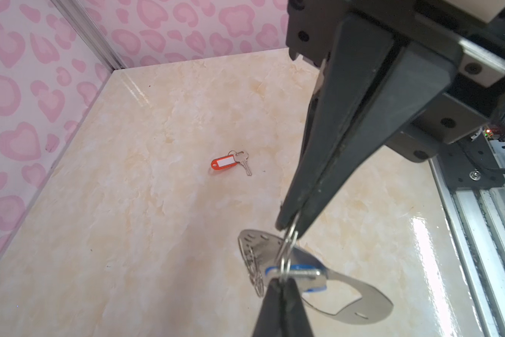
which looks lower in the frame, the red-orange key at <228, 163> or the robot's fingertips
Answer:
The robot's fingertips.
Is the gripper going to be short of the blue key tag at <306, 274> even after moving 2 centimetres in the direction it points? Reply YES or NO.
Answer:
NO.
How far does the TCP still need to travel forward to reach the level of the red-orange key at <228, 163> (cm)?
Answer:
32.5 centimetres.
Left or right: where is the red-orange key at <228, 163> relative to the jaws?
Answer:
Left.
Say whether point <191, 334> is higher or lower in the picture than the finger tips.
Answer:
Lower.
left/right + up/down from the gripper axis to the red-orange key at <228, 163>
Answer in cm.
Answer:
Left: 8.6 centimetres and down: 13.6 centimetres.
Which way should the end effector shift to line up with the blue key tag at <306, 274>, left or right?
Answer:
Right.
